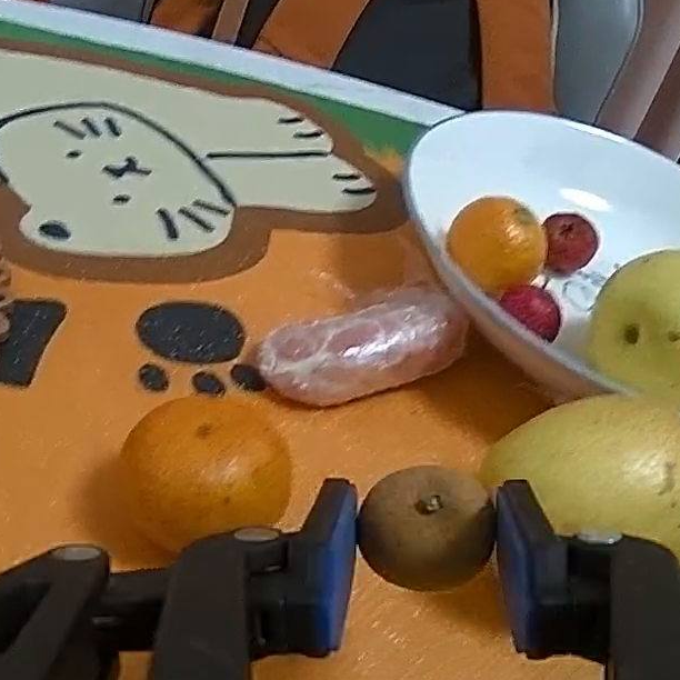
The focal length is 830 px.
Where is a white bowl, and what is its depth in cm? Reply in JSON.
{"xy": [660, 193], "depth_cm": 41.0}
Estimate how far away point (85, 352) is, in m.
0.247
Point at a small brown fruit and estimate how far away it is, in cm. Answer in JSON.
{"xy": [428, 523], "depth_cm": 13.2}
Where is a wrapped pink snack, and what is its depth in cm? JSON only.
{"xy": [362, 345], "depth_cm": 25.9}
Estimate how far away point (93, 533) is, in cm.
20.0
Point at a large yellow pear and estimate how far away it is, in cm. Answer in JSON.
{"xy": [622, 475], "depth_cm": 20.2}
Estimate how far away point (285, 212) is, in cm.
34.2
